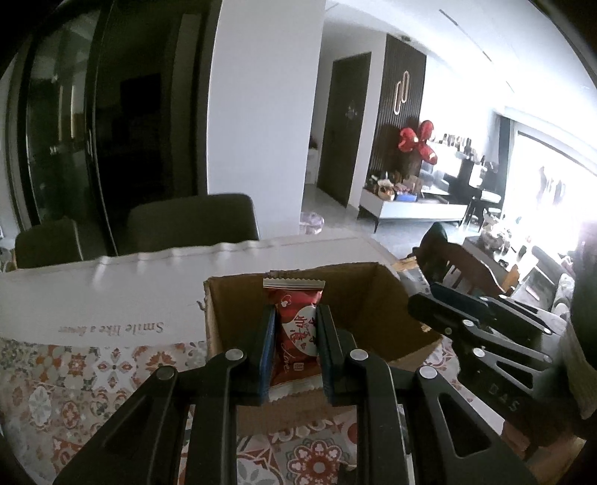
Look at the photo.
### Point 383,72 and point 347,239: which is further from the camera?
Of point 383,72 and point 347,239, the one farther from the camera is point 383,72.

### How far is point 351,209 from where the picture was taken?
Along the camera's viewing axis, point 351,209 is 110.3 in out.

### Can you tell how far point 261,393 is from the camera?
In this image, the depth of point 261,393 is roughly 2.5 in.

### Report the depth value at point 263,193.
The camera sees point 263,193 at a depth of 53.3 in.

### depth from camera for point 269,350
The distance between the lens and point 269,350 is 3.3 in.

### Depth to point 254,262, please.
Along the camera's viewing axis, point 254,262 is 20.9 in out.

